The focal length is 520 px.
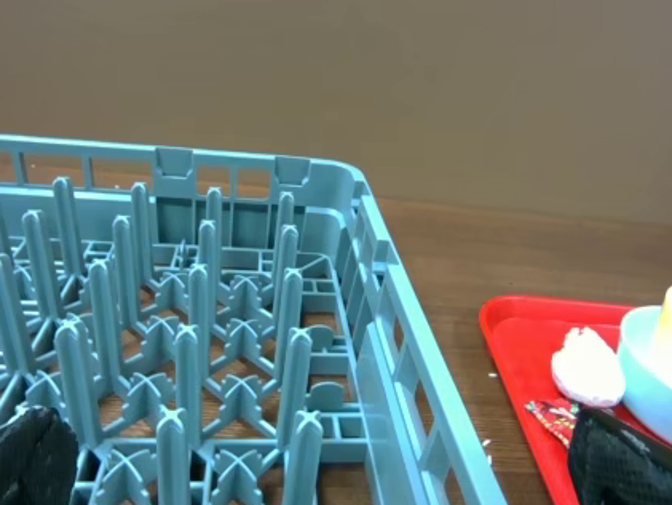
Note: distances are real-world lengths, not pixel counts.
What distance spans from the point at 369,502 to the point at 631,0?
0.530 meters

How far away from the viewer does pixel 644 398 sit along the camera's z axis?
13.06 inches

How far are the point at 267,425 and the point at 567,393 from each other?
0.664 feet

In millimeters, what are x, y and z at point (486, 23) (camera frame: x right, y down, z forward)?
(150, -229, 520)

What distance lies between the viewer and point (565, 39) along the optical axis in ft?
1.748

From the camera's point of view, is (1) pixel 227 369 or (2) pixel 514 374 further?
(2) pixel 514 374

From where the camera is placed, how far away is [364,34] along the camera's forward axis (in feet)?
1.705

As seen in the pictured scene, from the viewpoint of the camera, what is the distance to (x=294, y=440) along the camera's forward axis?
0.207 m

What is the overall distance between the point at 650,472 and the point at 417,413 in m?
0.177

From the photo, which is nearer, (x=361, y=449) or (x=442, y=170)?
(x=361, y=449)

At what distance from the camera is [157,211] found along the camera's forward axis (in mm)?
424

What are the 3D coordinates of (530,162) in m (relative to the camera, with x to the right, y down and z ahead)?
(0.225, -0.104, 0.604)

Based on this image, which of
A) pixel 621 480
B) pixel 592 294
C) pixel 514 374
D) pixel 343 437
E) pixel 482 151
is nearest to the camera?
pixel 621 480

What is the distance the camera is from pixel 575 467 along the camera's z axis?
0.095 metres

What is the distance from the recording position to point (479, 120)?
1.880ft

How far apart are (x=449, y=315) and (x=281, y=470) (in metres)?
0.209

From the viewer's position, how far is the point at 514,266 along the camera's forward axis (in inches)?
20.47

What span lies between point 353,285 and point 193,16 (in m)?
0.322

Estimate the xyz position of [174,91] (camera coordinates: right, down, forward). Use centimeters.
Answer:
(-16.9, -16.8, 53.8)

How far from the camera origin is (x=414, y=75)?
54.3 centimetres

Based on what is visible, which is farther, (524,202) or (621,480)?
(524,202)

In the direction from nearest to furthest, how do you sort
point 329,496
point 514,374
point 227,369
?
point 329,496, point 227,369, point 514,374
